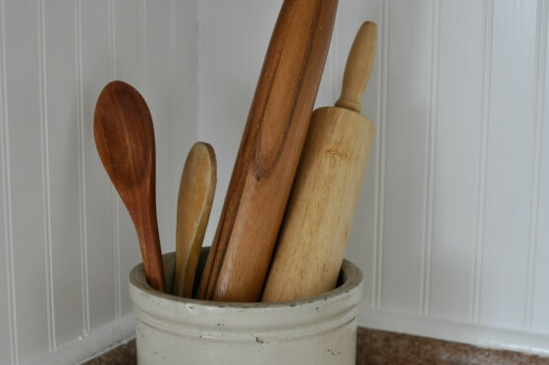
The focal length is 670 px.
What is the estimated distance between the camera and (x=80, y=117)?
515mm

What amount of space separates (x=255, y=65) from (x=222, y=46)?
0.04 meters

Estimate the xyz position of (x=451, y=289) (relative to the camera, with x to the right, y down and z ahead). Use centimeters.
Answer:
(15, 9, 58)

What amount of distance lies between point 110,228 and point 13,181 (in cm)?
11

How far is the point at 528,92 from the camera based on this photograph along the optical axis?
0.54 m

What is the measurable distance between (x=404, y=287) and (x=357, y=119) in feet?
0.63

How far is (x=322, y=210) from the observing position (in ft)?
1.52

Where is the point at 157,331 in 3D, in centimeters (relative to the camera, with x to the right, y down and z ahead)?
(-8, 10, 45)

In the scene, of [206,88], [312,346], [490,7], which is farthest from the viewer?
[206,88]

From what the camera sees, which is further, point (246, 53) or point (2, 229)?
point (246, 53)

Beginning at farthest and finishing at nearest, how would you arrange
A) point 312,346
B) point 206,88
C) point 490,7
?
point 206,88 > point 490,7 > point 312,346

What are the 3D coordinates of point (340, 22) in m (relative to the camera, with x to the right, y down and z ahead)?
(0.06, -0.14, 0.59)

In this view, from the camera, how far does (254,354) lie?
1.39 ft

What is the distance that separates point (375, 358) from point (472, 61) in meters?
0.27

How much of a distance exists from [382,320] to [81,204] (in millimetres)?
279

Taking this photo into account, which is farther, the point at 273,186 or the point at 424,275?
the point at 424,275

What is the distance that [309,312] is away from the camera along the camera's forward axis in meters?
0.43

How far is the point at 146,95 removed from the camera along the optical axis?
1.94 feet

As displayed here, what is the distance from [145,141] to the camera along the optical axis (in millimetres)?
483

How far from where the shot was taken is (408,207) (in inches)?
23.0

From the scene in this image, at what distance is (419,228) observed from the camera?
58 cm

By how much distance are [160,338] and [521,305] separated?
0.30 m

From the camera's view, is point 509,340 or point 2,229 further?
point 509,340
